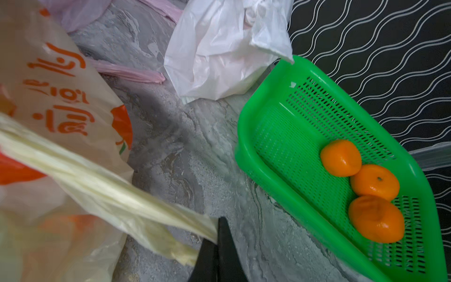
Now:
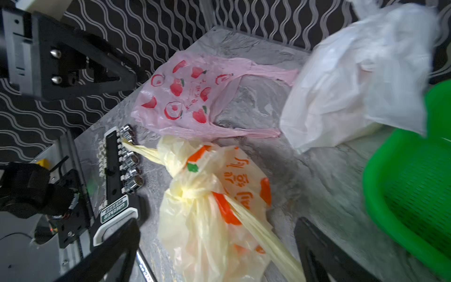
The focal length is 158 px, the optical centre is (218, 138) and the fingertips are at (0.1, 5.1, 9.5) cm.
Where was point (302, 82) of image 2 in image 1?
[192, 6]
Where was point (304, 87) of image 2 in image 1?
[194, 13]
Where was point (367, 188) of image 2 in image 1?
[240, 131]
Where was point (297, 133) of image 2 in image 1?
[184, 81]
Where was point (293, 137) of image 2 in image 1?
[178, 83]
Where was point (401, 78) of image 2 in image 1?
[277, 19]
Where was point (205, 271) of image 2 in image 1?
out of view
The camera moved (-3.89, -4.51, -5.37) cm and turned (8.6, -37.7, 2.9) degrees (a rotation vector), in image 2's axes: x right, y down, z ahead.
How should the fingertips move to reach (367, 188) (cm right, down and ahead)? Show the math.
In image 1: (240, 131)
Lens distortion: small, but non-square pixels can throw off triangulation
Estimated depth: about 20.2 cm
Right of the camera: about 19.1 cm
Down from the camera: about 6.0 cm
Offset = (right, down, depth) - fingertips = (19.1, 6.0, 20.2) - (0.1, 5.1, 9.5) = (19.0, 0.9, 10.7) cm
Between the fingers? no
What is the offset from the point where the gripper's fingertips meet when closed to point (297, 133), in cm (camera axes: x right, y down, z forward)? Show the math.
In image 1: (184, 81)
Lens distortion: small, but non-square pixels can throw off triangulation
Estimated depth: about 30.5 cm
Right of the camera: about 15.3 cm
Down from the camera: about -0.8 cm
Offset = (right, down, depth) - fingertips = (15.3, -0.8, 30.5) - (0.1, 5.1, 9.5) = (15.2, -5.9, 21.0) cm
Between the fingers? no
